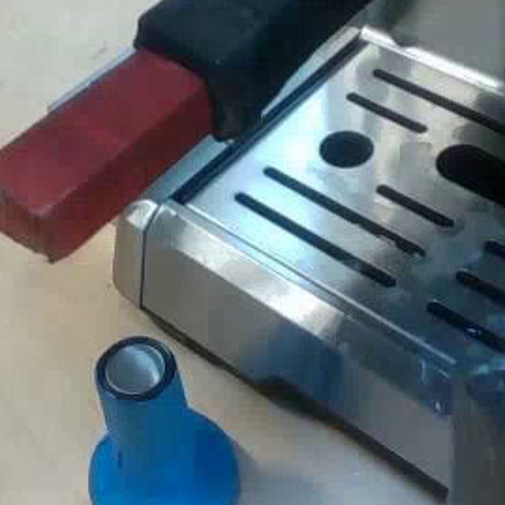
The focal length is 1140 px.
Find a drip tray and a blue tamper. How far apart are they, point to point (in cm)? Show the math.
Drip tray: at (415, 228), depth ≈ 37.5 cm
Blue tamper: at (162, 466), depth ≈ 35.6 cm
Gap in the image plane ≈ 11.1 cm
Depth gap = 37.5 - 35.6 = 1.9 cm
Total distance = √(gap in the image plane² + depth gap²) = √(11.1² + 1.9²) = 11.3 cm
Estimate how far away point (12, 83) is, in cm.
55.6
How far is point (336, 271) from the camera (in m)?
0.369
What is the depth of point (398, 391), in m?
0.341
